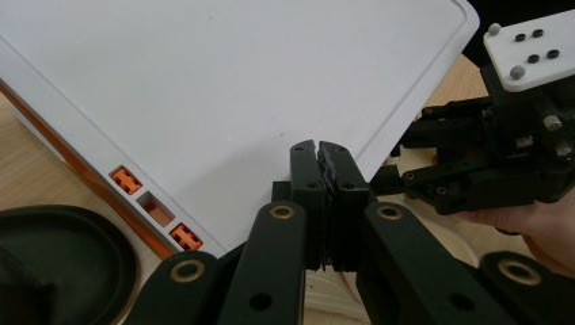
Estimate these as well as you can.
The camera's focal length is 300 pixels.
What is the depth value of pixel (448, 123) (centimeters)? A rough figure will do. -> Measured from the camera, pixel (448, 123) is 21 centimeters away.
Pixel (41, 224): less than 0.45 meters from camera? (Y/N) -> Y
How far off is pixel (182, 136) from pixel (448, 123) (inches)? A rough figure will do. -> The distance separating pixel (448, 123) and pixel (182, 136) is roughly 7 inches.
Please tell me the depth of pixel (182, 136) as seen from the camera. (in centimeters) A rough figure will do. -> Relative to the camera, pixel (182, 136) sits at a depth of 11 centimeters.
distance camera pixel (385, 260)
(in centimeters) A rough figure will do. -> The z-distance from the camera to pixel (385, 260) is 6 centimeters.
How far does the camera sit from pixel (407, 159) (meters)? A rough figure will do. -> Looking through the camera, pixel (407, 159) is about 0.35 meters away.
